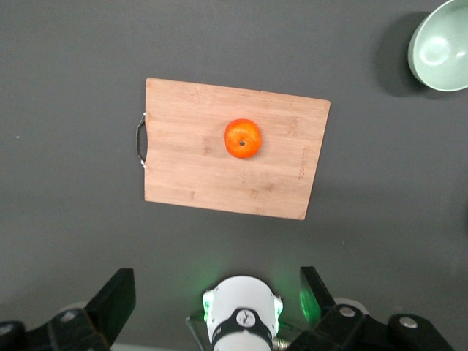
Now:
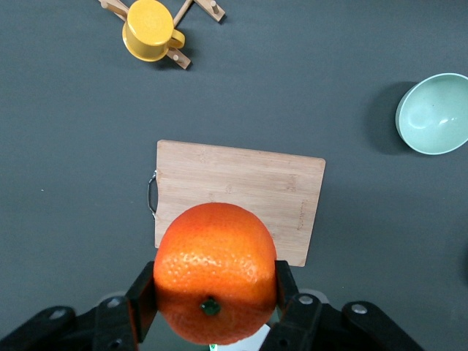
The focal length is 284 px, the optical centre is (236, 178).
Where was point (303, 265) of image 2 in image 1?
[303, 218]
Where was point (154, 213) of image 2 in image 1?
[143, 162]
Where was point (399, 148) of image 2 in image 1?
[409, 89]
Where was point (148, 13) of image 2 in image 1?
out of view
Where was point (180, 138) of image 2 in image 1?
[171, 76]
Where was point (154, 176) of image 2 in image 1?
[143, 119]
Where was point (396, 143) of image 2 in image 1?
[407, 83]
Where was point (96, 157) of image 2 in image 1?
[77, 98]
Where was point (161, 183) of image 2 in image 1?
[150, 128]
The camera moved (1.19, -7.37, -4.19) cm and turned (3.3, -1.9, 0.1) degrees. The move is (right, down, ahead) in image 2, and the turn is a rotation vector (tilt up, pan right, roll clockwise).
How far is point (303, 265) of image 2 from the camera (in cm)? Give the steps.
Match in image 1: (303, 218)
Lens distortion: small
Without the rotation = (303, 218) rotated by (-3.3, 1.9, -0.1) degrees = (314, 235)
Shift in y = 235 − 265 = -30 px
Pixels from centre = 235 − 178 = 57 px
Depth = (focal length × move down − pixels from centre × move ahead) / shift = (284 × (-7.37) − 57 × (-4.19)) / (-30) = (-2093.08 − (-238.83)) / (-30) = -1854.25 / (-30) = 61.8 cm
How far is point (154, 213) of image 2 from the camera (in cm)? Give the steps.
Match in image 1: (143, 162)
Lens distortion: small
Without the rotation = (143, 162) rotated by (-3.3, 1.9, -0.1) degrees = (153, 179)
Shift in y = 179 − 213 = -34 px
Pixels from centre = 179 − 178 = 1 px
Depth = (focal length × move down − pixels from centre × move ahead) / shift = (284 × (-7.37) − 1 × (-4.19)) / (-34) = (-2093.08 − (-4.19)) / (-34) = -2088.89 / (-34) = 61.4 cm
